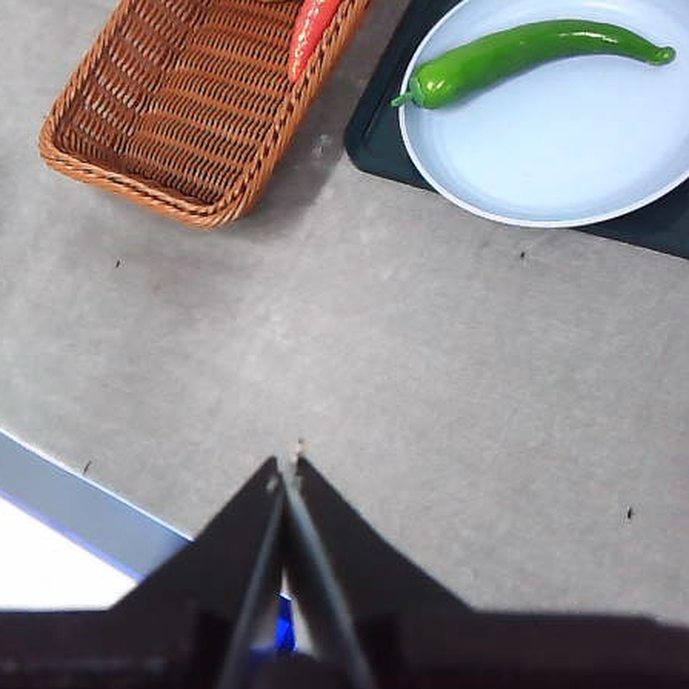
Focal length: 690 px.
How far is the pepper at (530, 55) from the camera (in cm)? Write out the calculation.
Actual size: about 14.3 cm
Edge pixels: (411, 79), (639, 35)
Size in pixels = sqrt((639 - 411)^2 + (79 - 35)^2) = 232 px
Depth = focal length * actual size / size in pixels = 690 * 14.3 / 232 = 42.5 cm
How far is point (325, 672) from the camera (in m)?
0.069
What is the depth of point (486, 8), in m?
0.478
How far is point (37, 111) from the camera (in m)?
0.622
